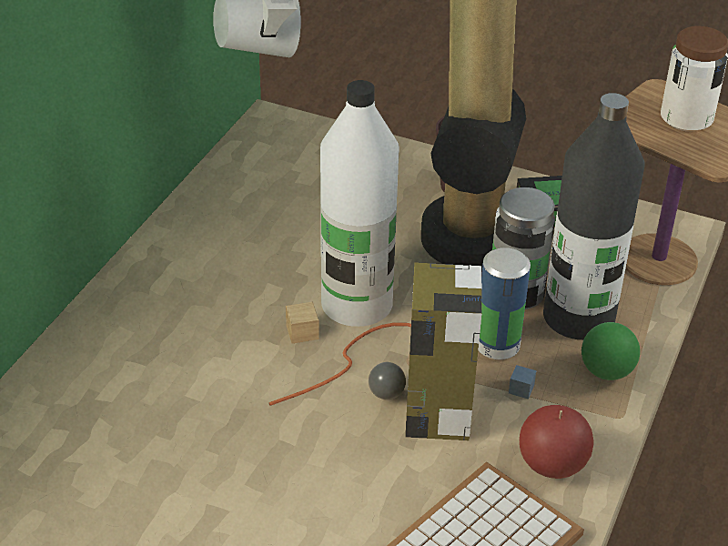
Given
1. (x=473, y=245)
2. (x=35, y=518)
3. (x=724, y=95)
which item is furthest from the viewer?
(x=724, y=95)

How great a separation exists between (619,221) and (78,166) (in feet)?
2.059

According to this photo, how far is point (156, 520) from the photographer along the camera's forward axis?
4.518 ft

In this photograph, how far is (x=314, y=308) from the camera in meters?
1.579

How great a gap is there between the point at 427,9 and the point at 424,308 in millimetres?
2311

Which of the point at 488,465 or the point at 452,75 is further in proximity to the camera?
the point at 452,75

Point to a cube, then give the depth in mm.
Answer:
(521, 381), 1505 mm

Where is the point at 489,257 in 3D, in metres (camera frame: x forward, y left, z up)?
(1.498, -0.141, 0.017)

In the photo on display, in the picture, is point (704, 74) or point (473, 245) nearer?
point (704, 74)

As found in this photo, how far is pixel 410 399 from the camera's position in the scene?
1.431 m

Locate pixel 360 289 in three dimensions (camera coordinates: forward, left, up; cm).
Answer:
(156.7, 0.4, -2.0)

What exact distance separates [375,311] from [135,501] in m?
0.378

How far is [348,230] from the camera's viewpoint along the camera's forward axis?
1511 millimetres

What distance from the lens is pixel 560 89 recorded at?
3247 mm

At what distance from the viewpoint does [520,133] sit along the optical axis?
1620mm

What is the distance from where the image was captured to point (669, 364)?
1.564m

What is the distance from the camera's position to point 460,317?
4.423ft

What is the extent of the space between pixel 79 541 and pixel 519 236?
600 mm
